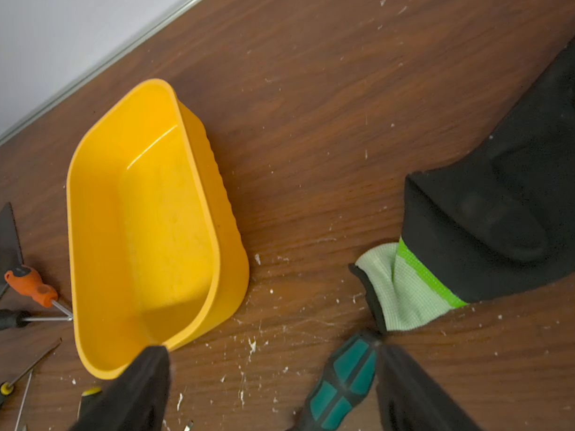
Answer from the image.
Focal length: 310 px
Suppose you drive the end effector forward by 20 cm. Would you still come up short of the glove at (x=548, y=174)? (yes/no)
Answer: No.
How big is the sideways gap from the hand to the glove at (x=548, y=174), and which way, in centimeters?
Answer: Right by 16.6 cm.
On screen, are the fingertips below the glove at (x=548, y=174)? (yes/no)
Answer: Yes.
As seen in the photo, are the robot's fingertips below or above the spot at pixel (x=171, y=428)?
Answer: Above.
